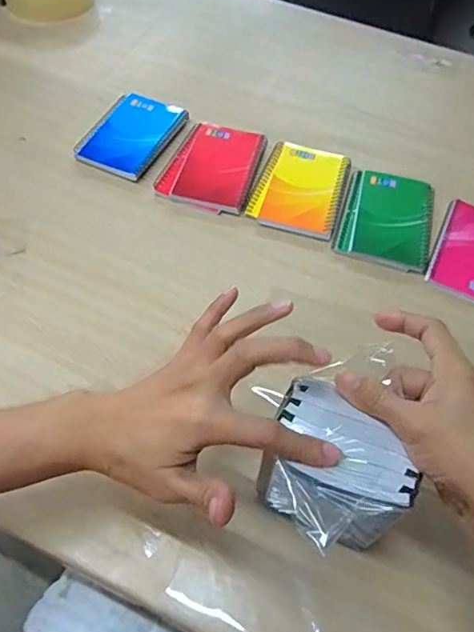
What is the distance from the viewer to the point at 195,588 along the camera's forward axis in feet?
1.285

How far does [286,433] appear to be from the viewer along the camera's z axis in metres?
0.304

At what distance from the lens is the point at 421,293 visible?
0.543 m

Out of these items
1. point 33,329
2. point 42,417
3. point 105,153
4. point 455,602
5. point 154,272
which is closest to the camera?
point 42,417

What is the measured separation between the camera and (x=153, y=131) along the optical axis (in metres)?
0.657

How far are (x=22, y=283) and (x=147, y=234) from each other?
14.1 cm

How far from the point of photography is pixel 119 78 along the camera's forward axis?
2.402 ft

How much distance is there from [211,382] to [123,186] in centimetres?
37.3

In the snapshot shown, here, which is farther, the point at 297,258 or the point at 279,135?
the point at 279,135

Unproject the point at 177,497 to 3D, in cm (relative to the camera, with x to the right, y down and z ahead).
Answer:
(-3.4, 10.2, 30.2)

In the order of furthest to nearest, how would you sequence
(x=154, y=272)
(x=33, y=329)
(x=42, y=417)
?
(x=154, y=272) > (x=33, y=329) > (x=42, y=417)

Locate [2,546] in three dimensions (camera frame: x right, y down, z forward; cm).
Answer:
(-55.4, 54.2, 127.7)

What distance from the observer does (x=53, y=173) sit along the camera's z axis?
62.3cm

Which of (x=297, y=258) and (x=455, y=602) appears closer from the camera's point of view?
(x=455, y=602)

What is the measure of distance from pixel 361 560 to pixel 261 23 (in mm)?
789

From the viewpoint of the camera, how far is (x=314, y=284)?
550 millimetres

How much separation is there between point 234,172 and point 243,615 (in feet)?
1.467

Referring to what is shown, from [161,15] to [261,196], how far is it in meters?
0.445

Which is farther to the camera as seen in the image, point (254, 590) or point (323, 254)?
point (323, 254)

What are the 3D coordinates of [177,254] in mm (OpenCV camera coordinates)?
(-65, -67, 573)

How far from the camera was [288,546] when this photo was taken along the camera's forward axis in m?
0.407

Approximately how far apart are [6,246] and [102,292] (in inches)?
4.61

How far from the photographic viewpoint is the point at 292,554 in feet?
1.316
